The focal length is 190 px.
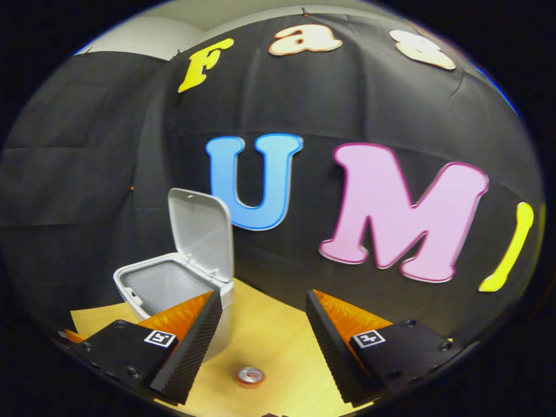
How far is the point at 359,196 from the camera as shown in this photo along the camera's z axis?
1.176 feet

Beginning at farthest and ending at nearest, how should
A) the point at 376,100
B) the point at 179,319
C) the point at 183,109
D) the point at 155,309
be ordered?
1. the point at 183,109
2. the point at 155,309
3. the point at 376,100
4. the point at 179,319

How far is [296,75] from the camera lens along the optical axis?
1.215 feet

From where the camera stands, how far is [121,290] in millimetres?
207

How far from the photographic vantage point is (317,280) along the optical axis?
469mm

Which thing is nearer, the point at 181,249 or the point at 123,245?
the point at 181,249

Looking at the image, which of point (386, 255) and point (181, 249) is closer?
point (386, 255)

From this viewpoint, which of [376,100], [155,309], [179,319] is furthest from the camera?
[155,309]

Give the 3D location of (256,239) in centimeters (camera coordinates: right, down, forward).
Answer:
(-6.6, 10.7, 54.9)

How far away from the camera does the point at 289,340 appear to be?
405mm

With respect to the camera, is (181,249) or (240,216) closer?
(181,249)

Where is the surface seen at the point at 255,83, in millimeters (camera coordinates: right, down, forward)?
(-59, -425, 426)

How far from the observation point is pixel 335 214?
1.320 ft

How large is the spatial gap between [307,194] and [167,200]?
65.1 centimetres

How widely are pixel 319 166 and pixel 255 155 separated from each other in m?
0.181

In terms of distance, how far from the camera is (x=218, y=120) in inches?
20.44

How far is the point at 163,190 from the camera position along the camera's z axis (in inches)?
28.42

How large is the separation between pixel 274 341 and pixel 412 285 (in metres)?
0.416

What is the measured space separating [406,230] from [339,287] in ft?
0.813

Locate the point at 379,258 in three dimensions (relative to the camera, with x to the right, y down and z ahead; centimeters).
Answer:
(23.3, 12.5, 35.7)

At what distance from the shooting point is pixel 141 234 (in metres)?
0.696

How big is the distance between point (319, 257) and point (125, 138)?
991 millimetres

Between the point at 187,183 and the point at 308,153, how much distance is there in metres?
0.515
